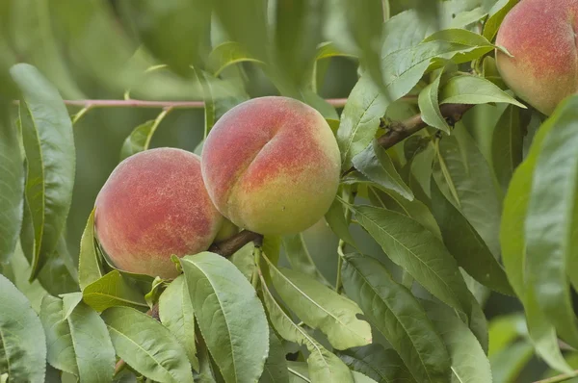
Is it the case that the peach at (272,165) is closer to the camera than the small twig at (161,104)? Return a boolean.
True
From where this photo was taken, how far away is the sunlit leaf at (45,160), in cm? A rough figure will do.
That's 61 centimetres.
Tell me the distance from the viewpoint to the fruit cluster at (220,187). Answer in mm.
Somewhere near 572 millimetres.
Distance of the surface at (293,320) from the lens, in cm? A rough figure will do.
I'd say 59 centimetres.
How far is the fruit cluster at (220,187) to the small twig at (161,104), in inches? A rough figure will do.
Just about 6 inches.
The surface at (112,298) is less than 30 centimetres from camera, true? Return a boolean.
False
